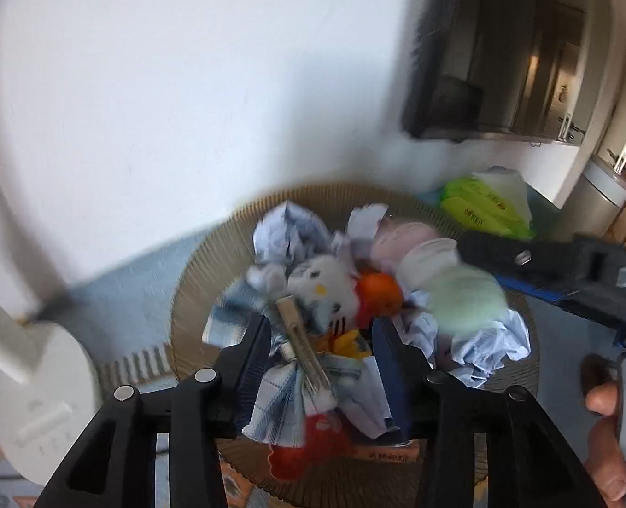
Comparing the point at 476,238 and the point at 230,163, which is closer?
the point at 476,238

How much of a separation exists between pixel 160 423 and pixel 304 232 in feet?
0.546

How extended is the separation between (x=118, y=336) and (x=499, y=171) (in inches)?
19.52

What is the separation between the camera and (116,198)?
0.188 metres

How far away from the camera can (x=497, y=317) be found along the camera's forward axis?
5.39 inches

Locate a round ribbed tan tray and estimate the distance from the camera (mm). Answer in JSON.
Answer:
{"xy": [192, 284], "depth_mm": 175}

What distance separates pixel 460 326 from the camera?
5.45 inches

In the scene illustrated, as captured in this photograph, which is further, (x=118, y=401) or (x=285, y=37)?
(x=285, y=37)

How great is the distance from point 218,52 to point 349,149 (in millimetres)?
168

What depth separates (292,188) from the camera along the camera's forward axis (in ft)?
0.817

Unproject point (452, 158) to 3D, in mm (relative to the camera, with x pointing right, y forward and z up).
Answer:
(213, 381, 147)

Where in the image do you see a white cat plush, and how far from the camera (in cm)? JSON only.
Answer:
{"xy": [322, 284], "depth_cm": 16.4}

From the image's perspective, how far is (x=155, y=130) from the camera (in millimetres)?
173

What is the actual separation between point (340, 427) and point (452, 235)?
19.7cm

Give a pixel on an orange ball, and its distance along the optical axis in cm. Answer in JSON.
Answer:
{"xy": [380, 295], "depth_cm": 16.7}

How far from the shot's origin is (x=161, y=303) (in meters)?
0.232

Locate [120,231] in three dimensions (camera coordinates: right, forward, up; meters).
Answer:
(-0.170, 0.208, 0.020)

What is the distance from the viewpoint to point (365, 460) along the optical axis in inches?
4.93

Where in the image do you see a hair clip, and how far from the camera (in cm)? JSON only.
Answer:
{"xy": [297, 333], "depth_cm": 13.6}

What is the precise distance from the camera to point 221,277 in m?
0.196

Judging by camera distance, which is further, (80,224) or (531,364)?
(80,224)
